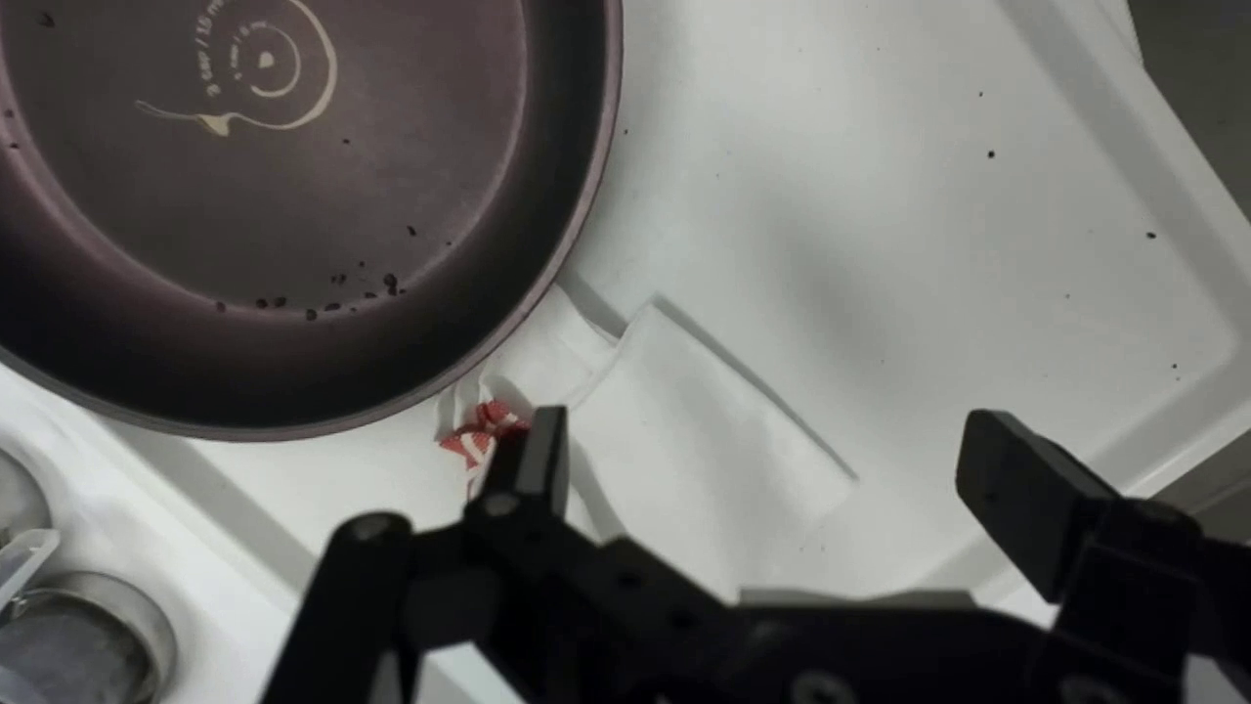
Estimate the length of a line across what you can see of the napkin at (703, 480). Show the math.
Physical span: about 13.3 cm
Opposite edges: (591, 385), (785, 550)
Apparent span = sqrt((785 - 591)^2 + (550 - 385)^2) = 255 px
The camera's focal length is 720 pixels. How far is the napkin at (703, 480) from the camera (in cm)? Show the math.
Depth = focal length * physical span / apparent span = 720 * 13.3 / 255 = 37.6 cm
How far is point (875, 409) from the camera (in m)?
0.35
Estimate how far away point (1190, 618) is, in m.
0.09
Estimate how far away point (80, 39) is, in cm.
30.9
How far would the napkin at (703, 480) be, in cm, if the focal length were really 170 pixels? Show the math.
Depth = focal length * physical span / apparent span = 170 * 13.3 / 255 = 8.9 cm
